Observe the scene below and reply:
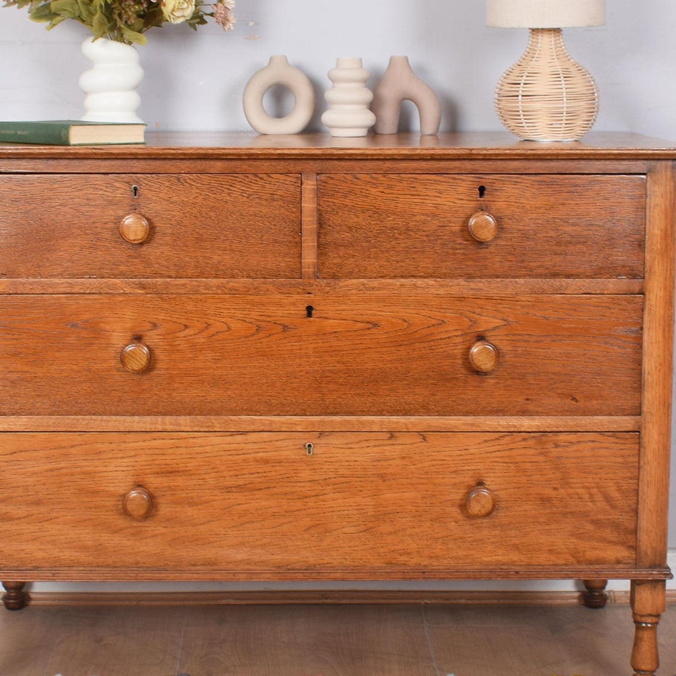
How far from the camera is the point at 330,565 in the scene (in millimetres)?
2016

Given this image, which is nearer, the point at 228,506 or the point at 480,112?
the point at 228,506

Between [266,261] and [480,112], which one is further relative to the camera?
[480,112]

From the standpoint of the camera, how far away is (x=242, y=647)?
230cm

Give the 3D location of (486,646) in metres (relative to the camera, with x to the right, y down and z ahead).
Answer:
(0.31, 0.65, 2.32)

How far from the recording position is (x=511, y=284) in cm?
195

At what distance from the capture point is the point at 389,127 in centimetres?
227

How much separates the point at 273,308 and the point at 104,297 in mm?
300

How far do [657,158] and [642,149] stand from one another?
0.04 m

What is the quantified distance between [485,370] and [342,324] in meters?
0.27

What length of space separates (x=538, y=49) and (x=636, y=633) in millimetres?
1127

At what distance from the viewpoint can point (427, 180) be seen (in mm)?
1917

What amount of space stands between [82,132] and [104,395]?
0.47 meters

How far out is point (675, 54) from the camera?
2.40 m

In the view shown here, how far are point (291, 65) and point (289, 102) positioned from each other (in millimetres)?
80

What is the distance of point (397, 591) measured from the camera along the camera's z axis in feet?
8.32

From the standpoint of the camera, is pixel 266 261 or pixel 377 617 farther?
pixel 377 617

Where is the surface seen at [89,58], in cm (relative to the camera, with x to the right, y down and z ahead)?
(-50, -56, 216)

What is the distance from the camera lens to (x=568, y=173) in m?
1.92

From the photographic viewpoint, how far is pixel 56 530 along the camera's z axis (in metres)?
1.99

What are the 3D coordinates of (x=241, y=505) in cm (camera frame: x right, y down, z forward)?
(-18, 30, 199)
